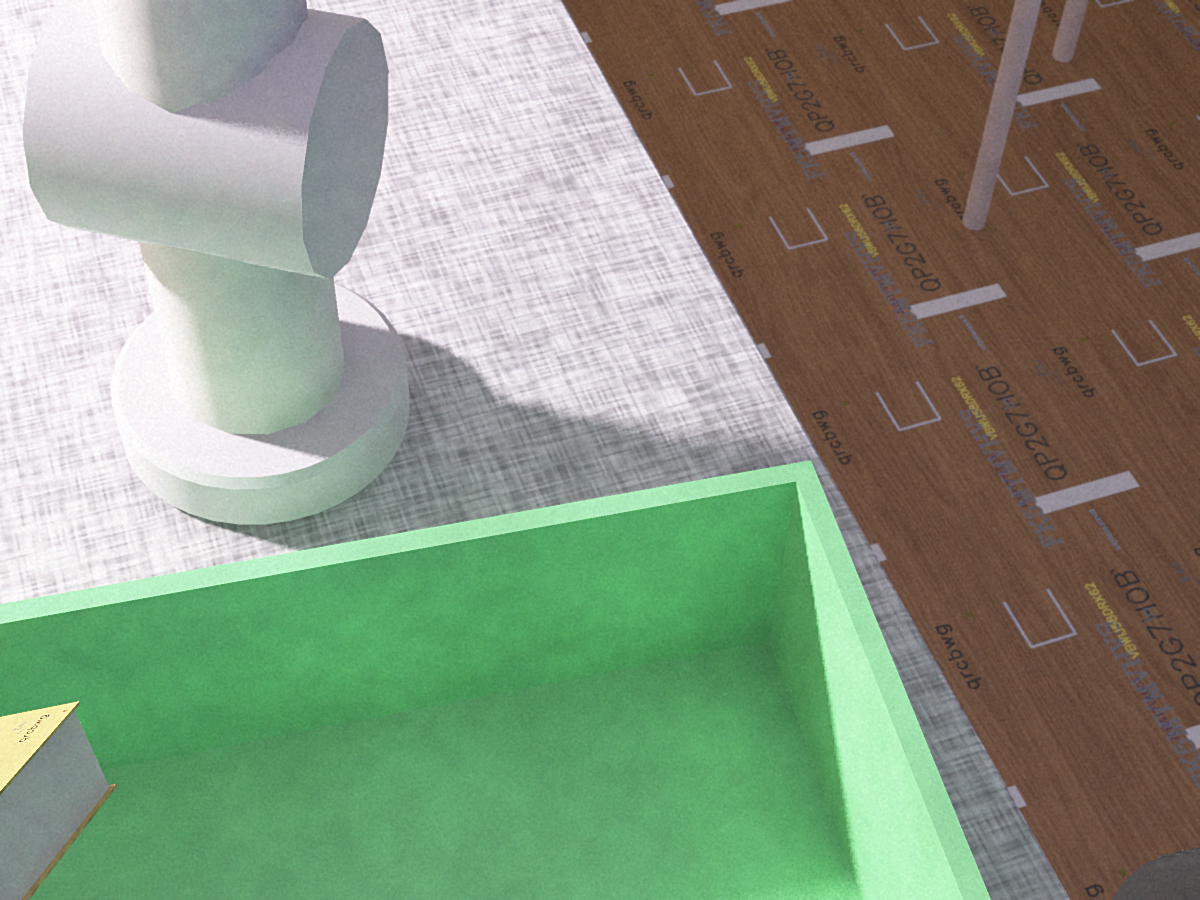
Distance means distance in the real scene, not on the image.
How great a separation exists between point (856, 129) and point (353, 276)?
5.047 ft

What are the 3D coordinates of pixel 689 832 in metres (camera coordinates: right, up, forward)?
(0.038, -0.162, 0.768)

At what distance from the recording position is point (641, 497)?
73.4 centimetres

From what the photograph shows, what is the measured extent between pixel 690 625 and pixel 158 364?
0.970 ft

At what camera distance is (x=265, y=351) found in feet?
2.692

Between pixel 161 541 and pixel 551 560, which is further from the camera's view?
pixel 161 541

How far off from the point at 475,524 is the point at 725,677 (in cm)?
16.0

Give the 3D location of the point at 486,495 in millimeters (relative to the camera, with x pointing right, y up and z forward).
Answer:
(-56, -22, 885)

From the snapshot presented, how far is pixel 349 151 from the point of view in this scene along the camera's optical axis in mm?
764

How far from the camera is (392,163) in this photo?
3.408ft

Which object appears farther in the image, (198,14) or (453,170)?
(453,170)

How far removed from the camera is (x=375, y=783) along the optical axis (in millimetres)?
779

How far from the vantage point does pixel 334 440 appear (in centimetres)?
86.0

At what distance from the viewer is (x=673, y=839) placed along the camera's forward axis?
766 mm

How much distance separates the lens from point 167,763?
2.570ft

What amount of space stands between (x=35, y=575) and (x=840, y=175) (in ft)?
5.436

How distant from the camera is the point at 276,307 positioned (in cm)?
80.4

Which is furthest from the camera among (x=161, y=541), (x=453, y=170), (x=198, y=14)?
(x=453, y=170)

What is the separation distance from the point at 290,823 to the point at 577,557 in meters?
0.168

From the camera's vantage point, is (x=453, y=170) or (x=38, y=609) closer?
(x=38, y=609)

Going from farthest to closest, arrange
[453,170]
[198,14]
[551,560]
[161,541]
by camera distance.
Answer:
[453,170] → [161,541] → [551,560] → [198,14]

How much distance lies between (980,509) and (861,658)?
1.343 m

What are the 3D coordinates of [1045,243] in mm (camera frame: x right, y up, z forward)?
(560, 259, 2273)
